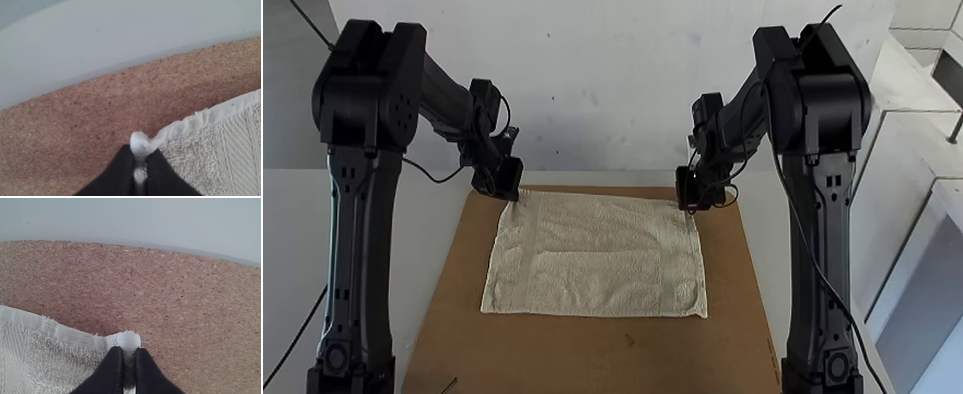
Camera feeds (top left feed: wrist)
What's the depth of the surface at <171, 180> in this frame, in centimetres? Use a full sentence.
The camera sees the surface at <171, 180> at a depth of 7.0 cm.
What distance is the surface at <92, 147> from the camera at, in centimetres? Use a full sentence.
From where the picture was taken, the surface at <92, 147> is about 10.3 cm away.
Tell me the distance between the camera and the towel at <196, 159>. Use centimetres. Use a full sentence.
Looking through the camera, the towel at <196, 159> is about 11.5 cm away.
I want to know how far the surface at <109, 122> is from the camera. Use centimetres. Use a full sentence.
The distance between the lens and the surface at <109, 122> is 10.4 cm.
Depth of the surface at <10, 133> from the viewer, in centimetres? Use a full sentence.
Measured from the camera, the surface at <10, 133> is 9.9 cm away.
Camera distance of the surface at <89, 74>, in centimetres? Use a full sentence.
From the look of it, the surface at <89, 74> is 10.5 cm from the camera.
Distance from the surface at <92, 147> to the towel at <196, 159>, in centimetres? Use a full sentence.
The vector from the towel at <196, 159> to the surface at <92, 147> has a length of 5.5 cm.
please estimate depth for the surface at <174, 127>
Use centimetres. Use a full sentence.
The distance from the camera to the surface at <174, 127> is 11.0 cm.
